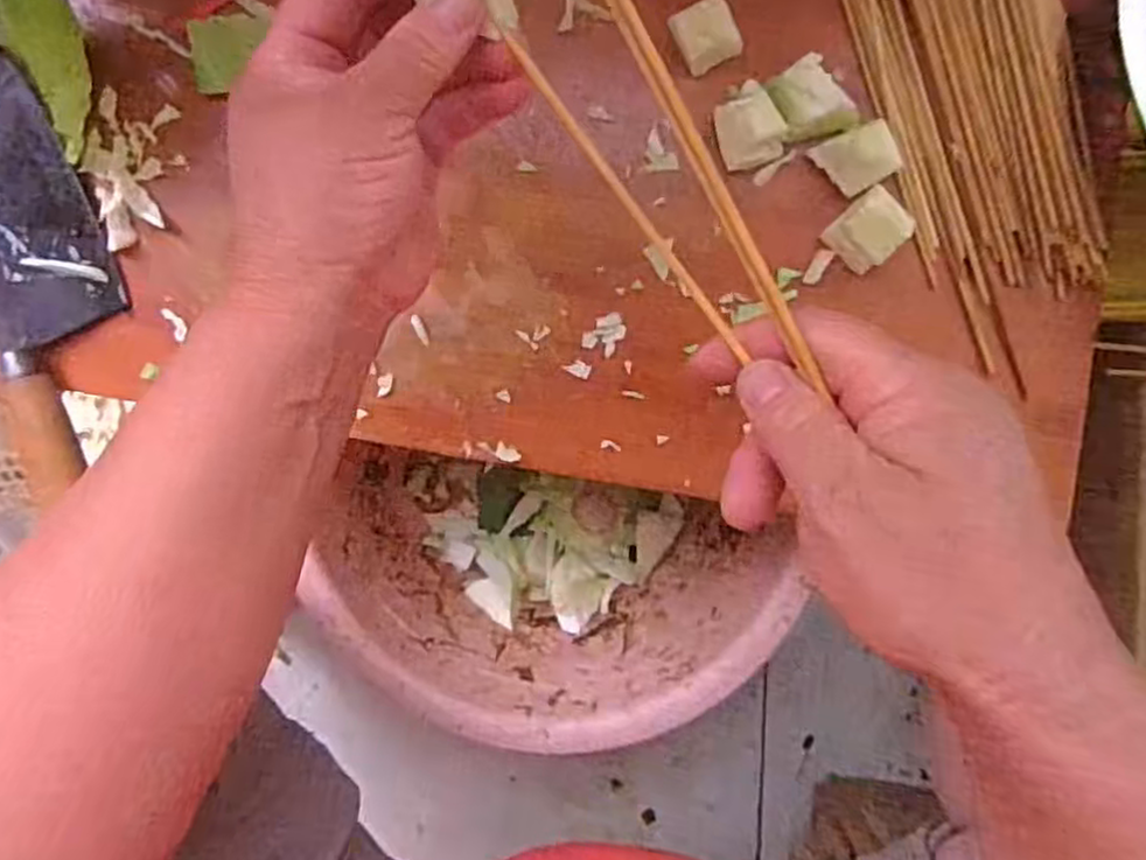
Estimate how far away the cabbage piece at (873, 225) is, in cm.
43.0
